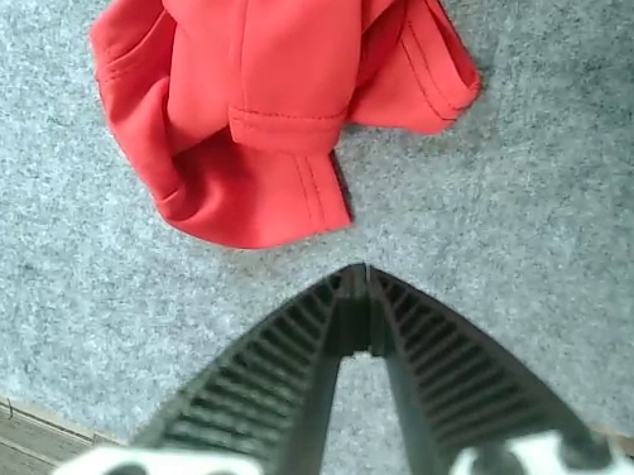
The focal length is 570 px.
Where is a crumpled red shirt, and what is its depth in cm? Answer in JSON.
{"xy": [291, 20], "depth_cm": 20.9}
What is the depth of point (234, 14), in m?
0.214
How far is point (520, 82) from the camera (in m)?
0.250
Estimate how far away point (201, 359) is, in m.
0.295
